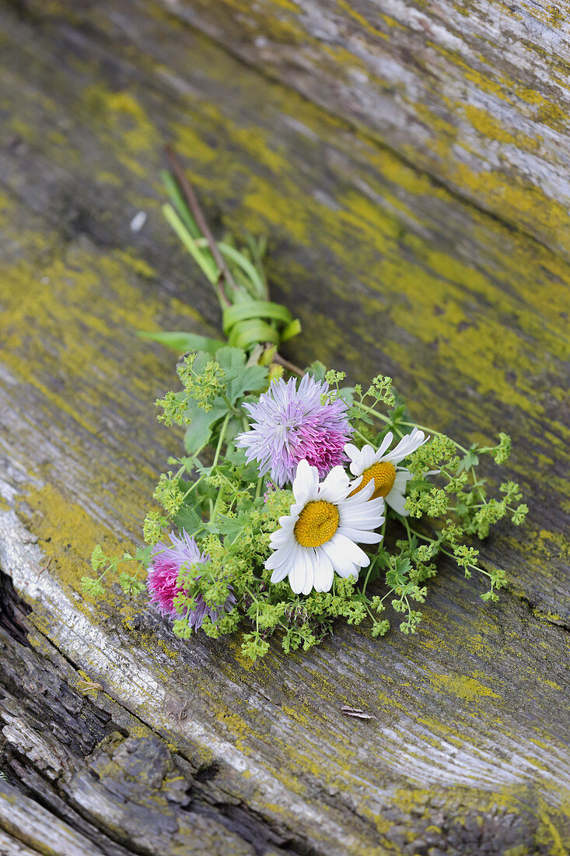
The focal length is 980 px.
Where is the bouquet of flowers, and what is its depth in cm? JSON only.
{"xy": [295, 479], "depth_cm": 30.4}
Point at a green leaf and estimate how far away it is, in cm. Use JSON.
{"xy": [183, 342], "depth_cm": 38.5}
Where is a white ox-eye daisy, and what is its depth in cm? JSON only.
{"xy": [323, 531], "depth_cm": 31.0}
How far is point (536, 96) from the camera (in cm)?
35.6
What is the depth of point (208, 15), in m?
0.478
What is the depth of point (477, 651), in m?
0.328
